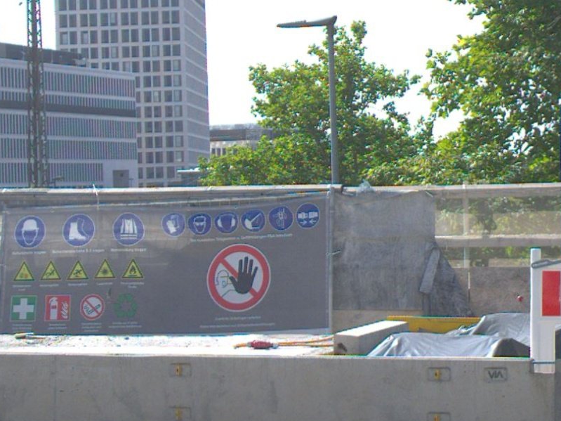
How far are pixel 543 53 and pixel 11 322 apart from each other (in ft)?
21.6

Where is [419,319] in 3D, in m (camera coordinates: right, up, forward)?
(1.25, -0.97, 21.61)

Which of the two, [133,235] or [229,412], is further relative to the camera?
[133,235]

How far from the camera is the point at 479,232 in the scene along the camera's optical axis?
2301 cm

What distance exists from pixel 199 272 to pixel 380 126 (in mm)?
43331

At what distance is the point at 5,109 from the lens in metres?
50.1

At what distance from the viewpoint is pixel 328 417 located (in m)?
13.5

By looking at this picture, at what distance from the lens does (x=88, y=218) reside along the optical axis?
24.0 metres

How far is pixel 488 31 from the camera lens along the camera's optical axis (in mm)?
27459

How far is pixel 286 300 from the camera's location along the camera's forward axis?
23.3 m

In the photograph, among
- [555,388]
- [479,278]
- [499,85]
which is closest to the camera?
[555,388]

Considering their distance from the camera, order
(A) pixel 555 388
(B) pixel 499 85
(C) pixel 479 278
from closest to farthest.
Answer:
(A) pixel 555 388 < (C) pixel 479 278 < (B) pixel 499 85

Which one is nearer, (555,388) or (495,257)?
(555,388)

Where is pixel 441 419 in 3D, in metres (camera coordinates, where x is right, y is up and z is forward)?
(0.89, -1.14, 13.30)

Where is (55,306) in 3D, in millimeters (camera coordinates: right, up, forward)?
(-2236, -949, 23974)

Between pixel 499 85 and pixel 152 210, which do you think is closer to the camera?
pixel 152 210

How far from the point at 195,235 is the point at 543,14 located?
16.5ft

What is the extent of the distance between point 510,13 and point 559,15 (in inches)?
52.6

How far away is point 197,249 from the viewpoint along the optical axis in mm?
23665

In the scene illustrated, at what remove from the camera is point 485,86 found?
29.5 m

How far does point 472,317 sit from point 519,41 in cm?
650

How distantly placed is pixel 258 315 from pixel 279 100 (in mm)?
44462

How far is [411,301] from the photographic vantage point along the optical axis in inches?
910
